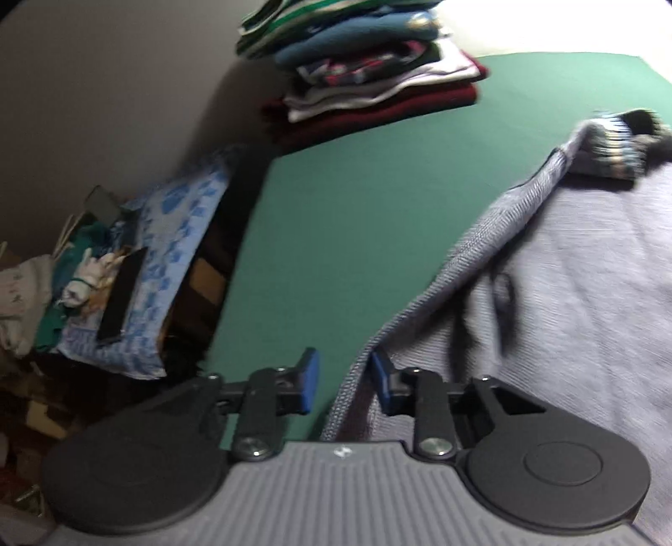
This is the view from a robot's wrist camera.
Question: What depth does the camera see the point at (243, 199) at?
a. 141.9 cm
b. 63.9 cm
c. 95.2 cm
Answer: b.

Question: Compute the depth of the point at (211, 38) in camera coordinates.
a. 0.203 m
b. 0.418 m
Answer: b.

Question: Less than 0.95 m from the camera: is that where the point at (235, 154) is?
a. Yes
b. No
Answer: a.

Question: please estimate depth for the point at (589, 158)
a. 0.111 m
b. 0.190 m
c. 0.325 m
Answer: b.

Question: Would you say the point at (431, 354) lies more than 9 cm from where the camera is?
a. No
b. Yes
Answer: b.

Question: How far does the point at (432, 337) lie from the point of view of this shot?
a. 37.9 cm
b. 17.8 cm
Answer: b.

